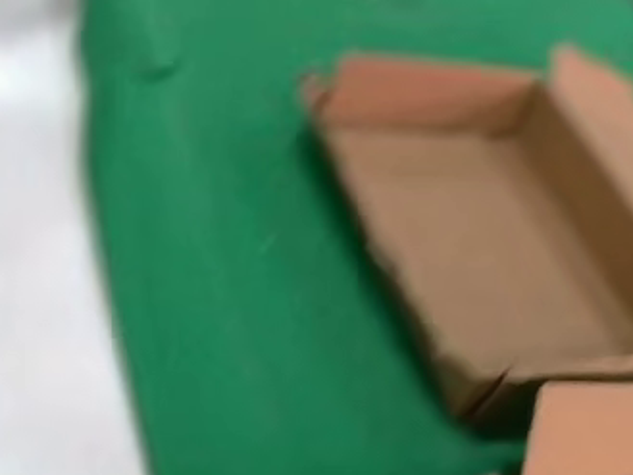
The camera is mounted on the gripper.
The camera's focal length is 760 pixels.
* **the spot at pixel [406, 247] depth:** 18.9 inches
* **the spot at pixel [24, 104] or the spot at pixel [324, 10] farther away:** the spot at pixel [324, 10]
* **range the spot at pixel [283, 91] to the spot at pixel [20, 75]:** 6.8 inches
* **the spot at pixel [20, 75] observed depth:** 19.1 inches
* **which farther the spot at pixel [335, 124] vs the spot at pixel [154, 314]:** the spot at pixel [335, 124]
